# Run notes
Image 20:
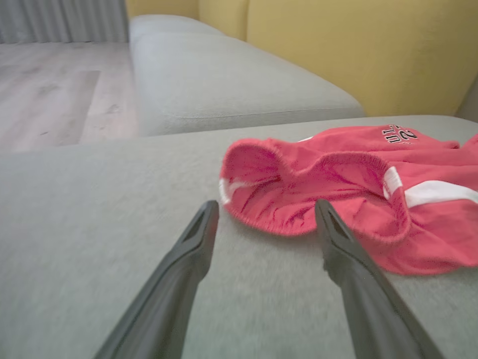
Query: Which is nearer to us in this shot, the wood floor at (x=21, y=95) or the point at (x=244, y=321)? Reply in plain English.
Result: The point at (x=244, y=321) sits closer.
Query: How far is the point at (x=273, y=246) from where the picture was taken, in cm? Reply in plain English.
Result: 17.5cm from the camera.
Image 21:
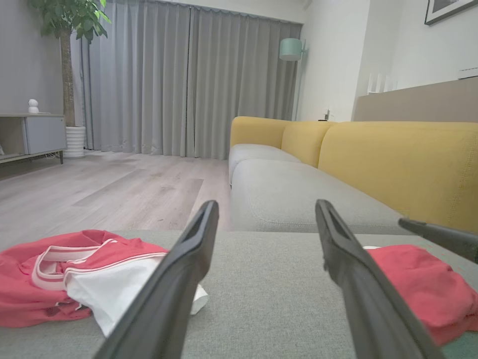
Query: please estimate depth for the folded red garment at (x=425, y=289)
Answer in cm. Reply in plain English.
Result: It's about 25.9cm away.
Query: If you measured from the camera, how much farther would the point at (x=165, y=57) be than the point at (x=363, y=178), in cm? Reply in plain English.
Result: It's 246.9cm farther away.
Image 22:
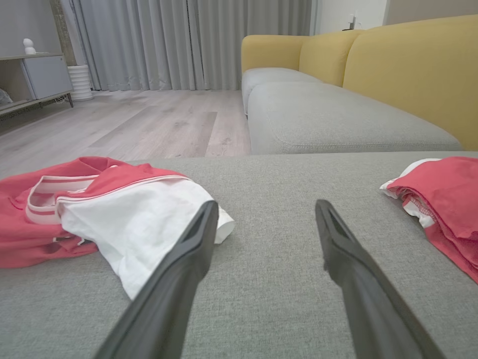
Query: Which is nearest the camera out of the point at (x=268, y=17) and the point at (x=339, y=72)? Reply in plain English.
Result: Looks like the point at (x=339, y=72).
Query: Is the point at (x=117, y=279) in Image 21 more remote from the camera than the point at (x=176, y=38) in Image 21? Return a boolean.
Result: False
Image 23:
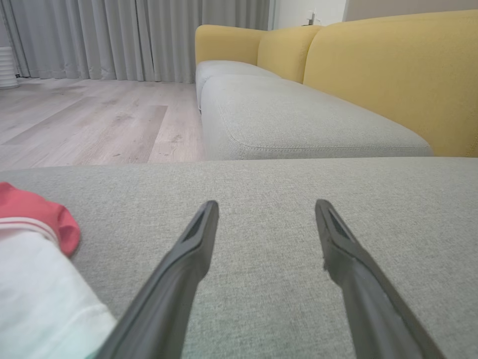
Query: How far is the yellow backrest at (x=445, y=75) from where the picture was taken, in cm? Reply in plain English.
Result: The depth is 59.3cm.
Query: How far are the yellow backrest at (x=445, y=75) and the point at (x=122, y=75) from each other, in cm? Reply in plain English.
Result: About 356.9cm.
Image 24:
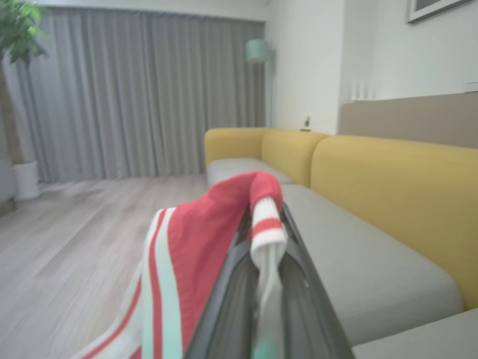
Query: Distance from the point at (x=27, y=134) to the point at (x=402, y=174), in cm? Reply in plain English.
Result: I get 400.1cm.
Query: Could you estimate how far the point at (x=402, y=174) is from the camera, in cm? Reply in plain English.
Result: It's about 86.5cm away.
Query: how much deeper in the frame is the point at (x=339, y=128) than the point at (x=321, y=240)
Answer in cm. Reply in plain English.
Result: Just about 99.7cm.
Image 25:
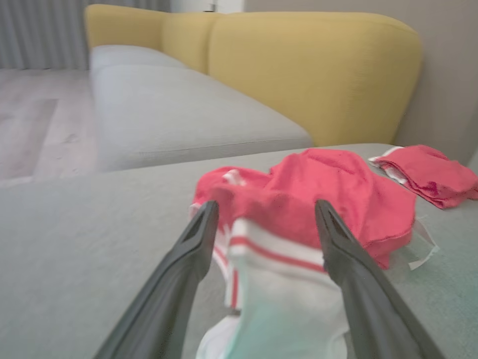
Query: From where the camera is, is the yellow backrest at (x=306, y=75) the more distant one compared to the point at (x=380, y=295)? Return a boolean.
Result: True
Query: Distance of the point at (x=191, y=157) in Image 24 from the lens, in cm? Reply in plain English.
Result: 365.2cm.
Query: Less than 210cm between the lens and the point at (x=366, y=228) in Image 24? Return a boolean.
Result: True
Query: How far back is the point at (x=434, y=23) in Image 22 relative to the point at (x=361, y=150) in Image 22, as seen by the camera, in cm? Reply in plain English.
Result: Around 21.3cm deeper.
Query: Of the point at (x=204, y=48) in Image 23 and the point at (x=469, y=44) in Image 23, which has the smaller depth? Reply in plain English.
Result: The point at (x=469, y=44) in Image 23, it seems.
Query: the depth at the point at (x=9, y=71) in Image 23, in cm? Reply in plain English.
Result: 249.8cm or so.
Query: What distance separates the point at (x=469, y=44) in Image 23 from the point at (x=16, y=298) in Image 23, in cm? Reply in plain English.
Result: Looks like 88.2cm.
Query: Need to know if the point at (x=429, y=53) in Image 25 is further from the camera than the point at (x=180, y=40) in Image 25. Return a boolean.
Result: False
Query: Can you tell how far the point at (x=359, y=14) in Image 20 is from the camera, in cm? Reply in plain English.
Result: Estimated at 67.1cm.
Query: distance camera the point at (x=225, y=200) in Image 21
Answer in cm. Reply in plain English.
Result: It's roughly 191.4cm from the lens.
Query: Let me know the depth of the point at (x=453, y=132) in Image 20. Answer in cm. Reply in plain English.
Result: The depth is 39.6cm.
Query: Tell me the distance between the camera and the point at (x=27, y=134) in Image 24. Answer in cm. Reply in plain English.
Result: The point at (x=27, y=134) in Image 24 sits about 318.5cm away.
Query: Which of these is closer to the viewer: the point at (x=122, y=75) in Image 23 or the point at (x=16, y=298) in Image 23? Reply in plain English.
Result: The point at (x=16, y=298) in Image 23, I think.
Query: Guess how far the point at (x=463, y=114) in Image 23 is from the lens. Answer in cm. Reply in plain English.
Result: Roughly 55.1cm from the viewpoint.
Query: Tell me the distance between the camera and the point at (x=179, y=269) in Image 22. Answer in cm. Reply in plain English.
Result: About 7.3cm.
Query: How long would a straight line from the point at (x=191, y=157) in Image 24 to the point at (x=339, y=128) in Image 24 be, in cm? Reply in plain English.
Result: It's about 235.2cm.
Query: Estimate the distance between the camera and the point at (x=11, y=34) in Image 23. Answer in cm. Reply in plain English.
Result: I'd estimate 295.1cm.
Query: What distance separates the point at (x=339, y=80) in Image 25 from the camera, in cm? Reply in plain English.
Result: It's 68.2cm away.
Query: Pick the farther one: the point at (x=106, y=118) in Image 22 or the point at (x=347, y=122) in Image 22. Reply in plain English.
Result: I'd go with the point at (x=106, y=118) in Image 22.
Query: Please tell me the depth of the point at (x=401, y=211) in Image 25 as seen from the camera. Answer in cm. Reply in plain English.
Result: I'd say 21.9cm.
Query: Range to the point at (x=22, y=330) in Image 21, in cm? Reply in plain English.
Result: That's 25.9cm.
